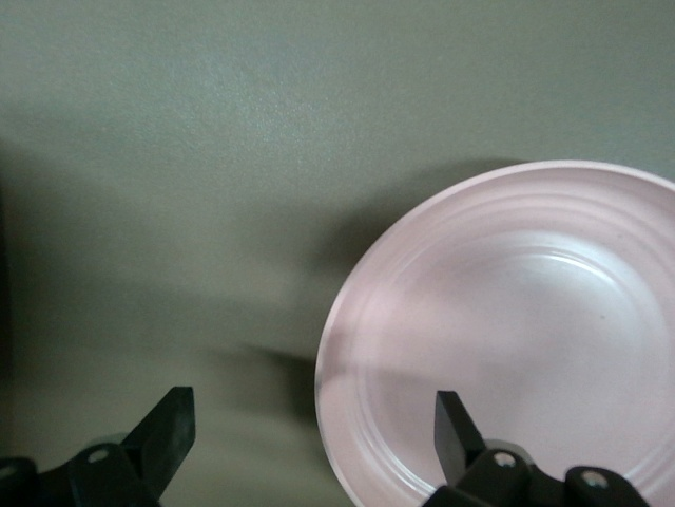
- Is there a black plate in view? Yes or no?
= No
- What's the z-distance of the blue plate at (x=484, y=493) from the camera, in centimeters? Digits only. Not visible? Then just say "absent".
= absent
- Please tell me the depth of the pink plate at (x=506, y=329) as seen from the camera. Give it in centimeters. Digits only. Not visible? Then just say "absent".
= 19.5
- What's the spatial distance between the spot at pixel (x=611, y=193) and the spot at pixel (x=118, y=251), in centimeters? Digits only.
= 22.8
